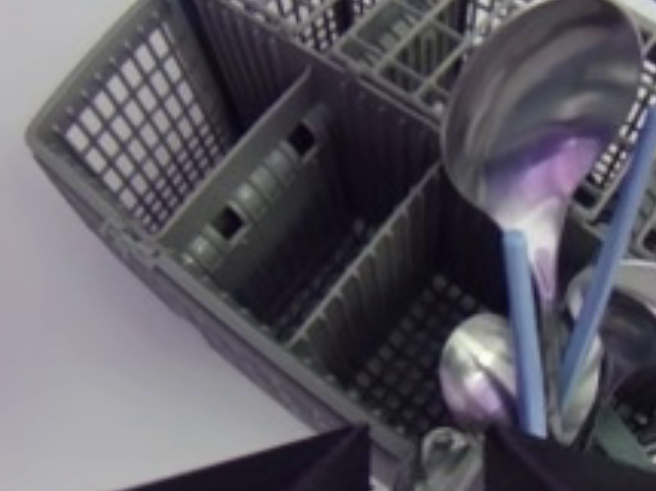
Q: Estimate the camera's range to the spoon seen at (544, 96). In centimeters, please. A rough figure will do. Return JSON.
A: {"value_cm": 12}
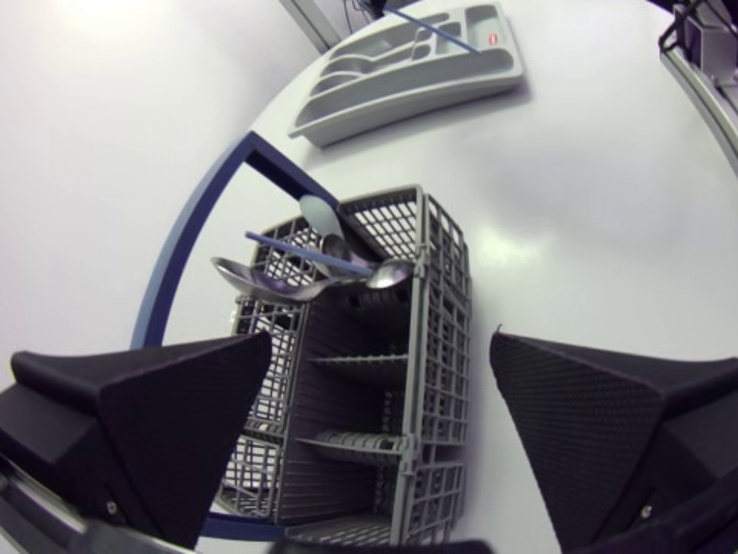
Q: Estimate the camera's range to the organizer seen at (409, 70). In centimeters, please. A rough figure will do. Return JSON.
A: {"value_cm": 44}
